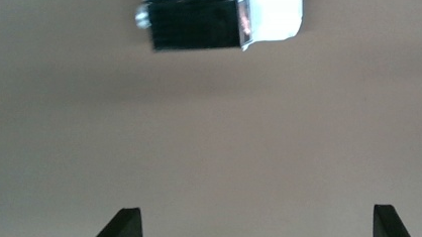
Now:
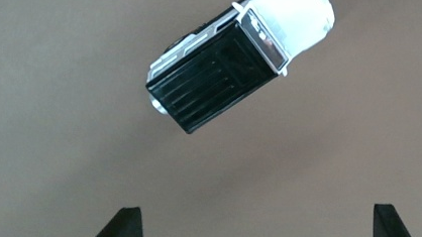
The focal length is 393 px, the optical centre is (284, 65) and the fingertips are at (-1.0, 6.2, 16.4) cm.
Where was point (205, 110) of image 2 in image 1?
[178, 42]
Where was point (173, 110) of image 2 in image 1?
[155, 28]
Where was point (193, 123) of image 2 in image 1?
[163, 46]
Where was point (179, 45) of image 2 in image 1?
out of view
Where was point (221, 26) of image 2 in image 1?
out of view
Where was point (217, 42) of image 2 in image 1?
[214, 2]
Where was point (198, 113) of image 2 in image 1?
[172, 41]
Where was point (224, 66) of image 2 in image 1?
[209, 20]
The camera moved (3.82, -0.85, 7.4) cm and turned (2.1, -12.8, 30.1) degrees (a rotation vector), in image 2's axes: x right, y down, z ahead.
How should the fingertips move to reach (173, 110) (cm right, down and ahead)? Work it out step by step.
In image 1: (155, 28)
Lens distortion: small
With the camera's turn undone = (155, 28) rotated by (-2.1, 12.8, -30.1) degrees = (246, 88)
Parallax in x = 246 - 173 = 73 px
Pixels from centre = 246 - 284 = -38 px
Depth = (focal length · move right - pixels from centre · move ahead) / parallax = (393 · 3.82 - (-38) · 7.4) / 73 = (1501.26 - (-281.2)) / 73 = 1782.46 / 73 = 24.4 cm
Right of the camera = (x - centre x) · depth / focal length = (173 - 284) · 24.4 / 393 = -6.9 cm
Down from the camera = (y - centre y) · depth / focal length = (110 - 65) · 24.4 / 393 = 2.8 cm
Offset = (right, down, depth) - fingertips = (-6.9, 2.8, 24.4) - (-1.0, 6.2, 16.4) = (-5.9, -3.4, 8.0) cm
Between the fingers? no
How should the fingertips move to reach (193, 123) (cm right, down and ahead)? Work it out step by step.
In image 1: (163, 46)
Lens distortion: small
With the camera's turn undone = (163, 46) rotated by (-2.1, 12.8, -30.1) degrees = (261, 99)
Parallax in x = 261 - 193 = 68 px
Pixels from centre = 261 - 284 = -23 px
Depth = (focal length · move right - pixels from centre · move ahead) / parallax = (393 · 3.82 - (-23) · 7.4) / 68 = (1501.26 - (-170.2)) / 68 = 1671.46 / 68 = 24.6 cm
Right of the camera = (x - centre x) · depth / focal length = (193 - 284) · 24.6 / 393 = -5.7 cm
Down from the camera = (y - centre y) · depth / focal length = (123 - 65) · 24.6 / 393 = 3.6 cm
Offset = (right, down, depth) - fingertips = (-5.7, 3.6, 24.6) - (-1.0, 6.2, 16.4) = (-4.7, -2.6, 8.2) cm
Between the fingers? no
